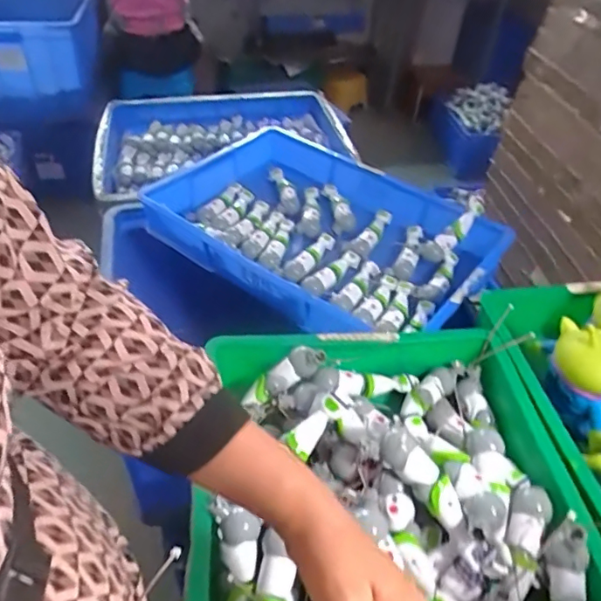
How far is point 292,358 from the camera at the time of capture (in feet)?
2.06

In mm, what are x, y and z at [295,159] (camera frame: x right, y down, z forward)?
(-10, -302, 1134)

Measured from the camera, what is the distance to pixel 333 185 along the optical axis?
1.10m

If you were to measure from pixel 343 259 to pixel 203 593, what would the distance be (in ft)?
1.88

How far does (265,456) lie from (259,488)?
2.1cm

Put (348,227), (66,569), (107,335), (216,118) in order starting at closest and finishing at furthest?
(66,569)
(107,335)
(348,227)
(216,118)

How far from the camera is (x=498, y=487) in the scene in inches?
19.83

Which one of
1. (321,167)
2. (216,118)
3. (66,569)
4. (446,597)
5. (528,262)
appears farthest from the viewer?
(216,118)

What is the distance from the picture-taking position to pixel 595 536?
0.47 metres

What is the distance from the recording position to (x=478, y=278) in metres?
0.81

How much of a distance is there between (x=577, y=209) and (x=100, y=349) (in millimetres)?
1213

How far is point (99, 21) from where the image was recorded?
2345 millimetres

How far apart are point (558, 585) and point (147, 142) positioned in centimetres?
130.7

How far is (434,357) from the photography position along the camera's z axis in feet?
2.23

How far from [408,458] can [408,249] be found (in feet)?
1.65

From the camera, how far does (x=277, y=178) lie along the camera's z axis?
110.1cm

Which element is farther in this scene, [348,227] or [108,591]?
[348,227]

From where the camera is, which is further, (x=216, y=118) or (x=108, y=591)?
(x=216, y=118)

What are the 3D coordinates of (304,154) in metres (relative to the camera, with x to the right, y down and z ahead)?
(0.008, -0.309, 1.120)

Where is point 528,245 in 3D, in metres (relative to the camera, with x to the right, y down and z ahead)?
(0.600, -0.143, 1.394)

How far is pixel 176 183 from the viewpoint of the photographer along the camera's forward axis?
3.265ft

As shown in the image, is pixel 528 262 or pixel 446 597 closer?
pixel 446 597

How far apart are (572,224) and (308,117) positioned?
756mm
